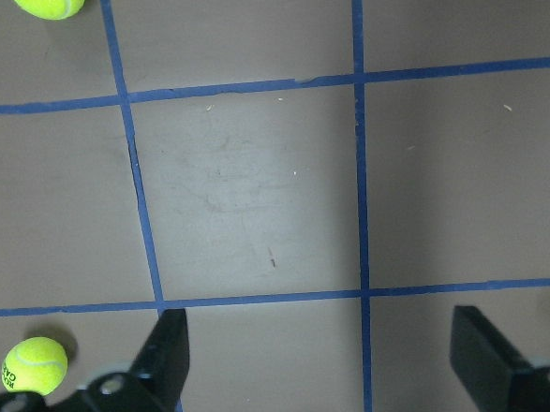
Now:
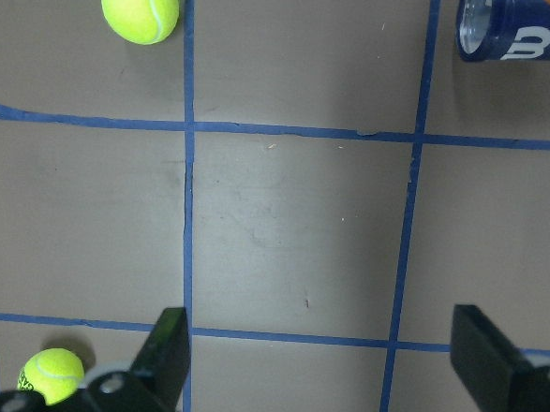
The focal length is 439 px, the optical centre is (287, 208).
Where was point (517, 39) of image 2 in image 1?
out of view
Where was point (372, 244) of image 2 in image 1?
[328, 195]
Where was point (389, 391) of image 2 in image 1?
[369, 340]
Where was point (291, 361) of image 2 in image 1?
[267, 322]
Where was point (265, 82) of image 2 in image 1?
[192, 42]
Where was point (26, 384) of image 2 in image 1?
[8, 374]
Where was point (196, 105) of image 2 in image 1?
[126, 76]
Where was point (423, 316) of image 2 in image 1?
[392, 261]
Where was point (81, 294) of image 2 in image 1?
[50, 282]
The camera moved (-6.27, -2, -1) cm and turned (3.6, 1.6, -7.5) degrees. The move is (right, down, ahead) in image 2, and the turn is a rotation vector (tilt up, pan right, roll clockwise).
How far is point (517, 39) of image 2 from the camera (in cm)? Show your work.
Same point in image 1: out of view, so can't triangulate
Estimated depth ≈ 36.3 cm
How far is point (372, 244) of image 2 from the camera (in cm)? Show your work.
Same point in image 1: (328, 195)
Lens distortion: small
Without the rotation = (328, 195) rotated by (-3.6, -1.6, 7.5) degrees = (315, 227)
Shift in x = 315 - 372 = -57 px
Pixels from centre = 315 - 287 = 28 px
Depth = (focal length × move right - pixels from centre × move ahead) / shift = (439 × (-6.27) - 28 × (-1)) / (-57) = (-2752.53 - (-28)) / (-57) = -2724.53 / (-57) = 47.8 cm
